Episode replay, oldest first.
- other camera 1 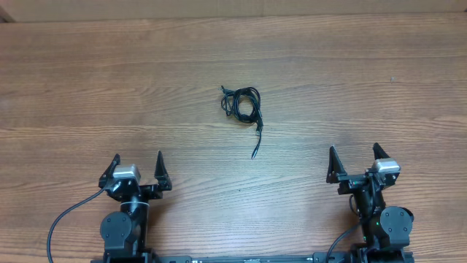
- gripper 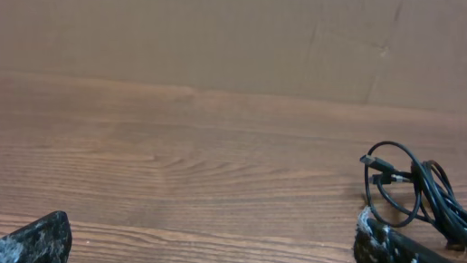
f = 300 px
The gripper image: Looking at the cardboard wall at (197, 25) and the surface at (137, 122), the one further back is the cardboard wall at (197, 25).
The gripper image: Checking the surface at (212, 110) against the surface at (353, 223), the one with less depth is the surface at (353, 223).
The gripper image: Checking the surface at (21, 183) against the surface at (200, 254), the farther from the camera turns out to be the surface at (21, 183).
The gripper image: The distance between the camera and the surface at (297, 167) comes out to 417 millimetres.
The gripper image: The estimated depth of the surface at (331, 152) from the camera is 459 millimetres.
